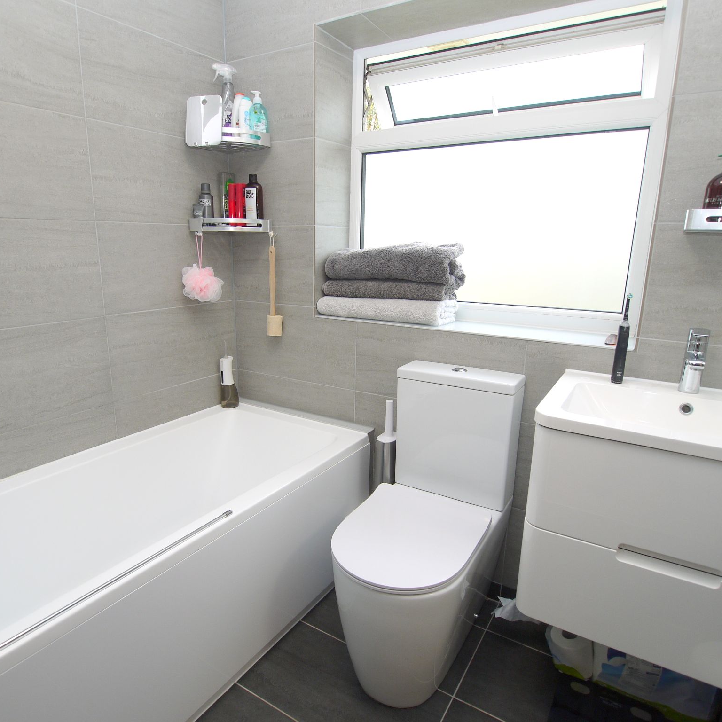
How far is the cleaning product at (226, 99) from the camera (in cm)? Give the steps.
Opposite edges: (220, 62), (230, 127)
Actual span across the view ≈ 24.3 cm
Apparent span = √((230 − 220)² + (127 − 62)²) = 66 px
Focal length ≈ 500 px
Distance = focal length × actual span / apparent span = 500 × 24.3 / 66 = 184.1 cm
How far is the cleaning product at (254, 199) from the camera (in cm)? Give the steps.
Opposite edges: (253, 173), (254, 218)
Actual span across the view ≈ 17.4 cm
Apparent span = √((254 − 253)² + (218 − 173)²) = 45 px
Distance = focal length × actual span / apparent span = 500 × 17.4 / 45 = 193.3 cm
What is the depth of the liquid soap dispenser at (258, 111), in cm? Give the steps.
Opposite edges: (259, 91), (259, 131)
Actual span across the view ≈ 14.8 cm
Apparent span = 131 − 91 = 40 px
Distance = focal length × actual span / apparent span = 500 × 14.8 / 40 = 185.0 cm
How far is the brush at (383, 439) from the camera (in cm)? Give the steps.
Opposite edges: (387, 400), (383, 483)
Actual span across the view ≈ 30.1 cm
Apparent span = √((387 − 383)² + (483 − 400)²) = 83 px
Distance = focal length × actual span / apparent span = 500 × 30.1 / 83 = 181.3 cm
